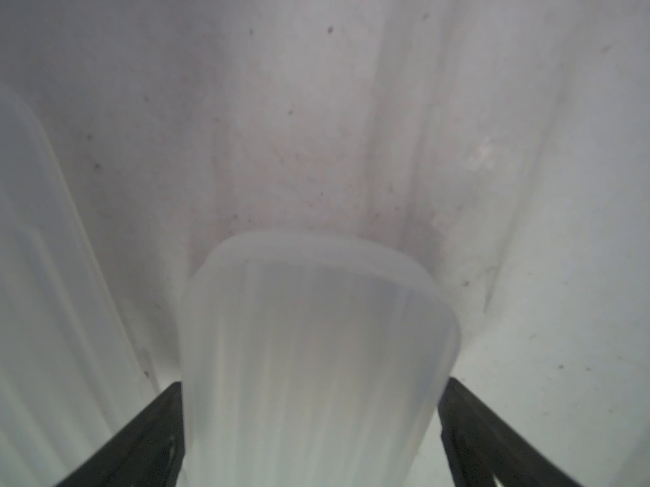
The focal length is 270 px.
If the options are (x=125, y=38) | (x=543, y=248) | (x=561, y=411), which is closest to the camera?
(x=125, y=38)

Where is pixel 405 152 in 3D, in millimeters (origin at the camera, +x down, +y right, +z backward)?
(-22, 21, -73)

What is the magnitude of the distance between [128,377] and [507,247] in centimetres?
14.1

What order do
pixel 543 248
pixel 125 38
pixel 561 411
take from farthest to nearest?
pixel 561 411
pixel 543 248
pixel 125 38

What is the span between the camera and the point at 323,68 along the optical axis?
65mm

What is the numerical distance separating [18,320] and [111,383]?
38 millimetres

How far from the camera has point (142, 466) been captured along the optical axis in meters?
0.068

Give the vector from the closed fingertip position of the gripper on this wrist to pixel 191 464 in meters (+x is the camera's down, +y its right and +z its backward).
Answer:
(0.037, -0.052, -0.017)

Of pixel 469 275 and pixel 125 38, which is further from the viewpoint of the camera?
pixel 469 275

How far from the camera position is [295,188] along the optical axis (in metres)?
0.076

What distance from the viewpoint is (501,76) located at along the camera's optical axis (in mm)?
66

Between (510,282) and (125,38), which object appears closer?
(125,38)

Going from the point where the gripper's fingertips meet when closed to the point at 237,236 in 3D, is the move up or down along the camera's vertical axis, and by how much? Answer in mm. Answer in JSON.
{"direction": "up", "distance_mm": 51}

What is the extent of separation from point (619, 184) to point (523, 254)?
0.091ft

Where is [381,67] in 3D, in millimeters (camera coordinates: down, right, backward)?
(-39, 13, -65)

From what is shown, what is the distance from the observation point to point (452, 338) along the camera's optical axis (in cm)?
9.6

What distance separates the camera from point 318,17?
0.201 ft

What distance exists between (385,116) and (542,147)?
0.136 feet

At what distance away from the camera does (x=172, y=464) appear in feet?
0.269

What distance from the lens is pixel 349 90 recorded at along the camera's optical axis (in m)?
0.067

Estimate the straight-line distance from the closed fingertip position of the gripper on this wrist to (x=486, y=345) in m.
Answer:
0.062

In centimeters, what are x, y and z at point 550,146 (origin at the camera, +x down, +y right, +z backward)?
(-2.3, 5.8, -7.3)

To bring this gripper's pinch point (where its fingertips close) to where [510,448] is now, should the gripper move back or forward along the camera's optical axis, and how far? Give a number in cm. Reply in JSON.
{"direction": "back", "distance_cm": 2.9}

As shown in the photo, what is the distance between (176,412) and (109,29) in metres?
0.100

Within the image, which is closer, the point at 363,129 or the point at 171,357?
the point at 363,129

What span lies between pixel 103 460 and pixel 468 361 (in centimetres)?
11.0

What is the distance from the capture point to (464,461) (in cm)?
8.5
